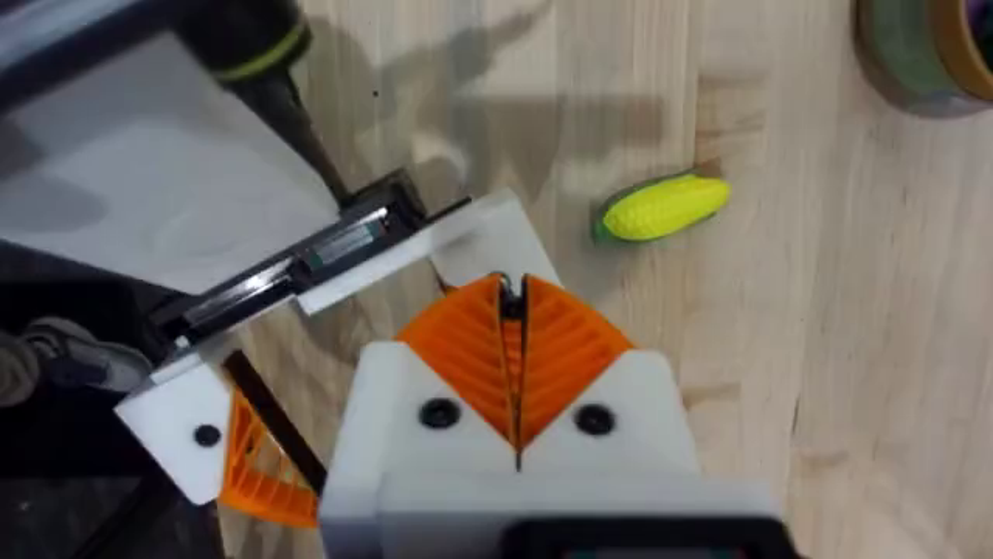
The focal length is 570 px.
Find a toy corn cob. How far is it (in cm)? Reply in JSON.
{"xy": [664, 207], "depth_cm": 35.9}
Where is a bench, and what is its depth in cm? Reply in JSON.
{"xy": [869, 342], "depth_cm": 41.5}
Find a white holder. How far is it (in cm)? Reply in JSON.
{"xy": [481, 233], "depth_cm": 21.0}
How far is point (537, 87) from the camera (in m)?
0.367
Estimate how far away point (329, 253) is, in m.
0.195
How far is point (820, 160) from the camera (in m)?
0.381
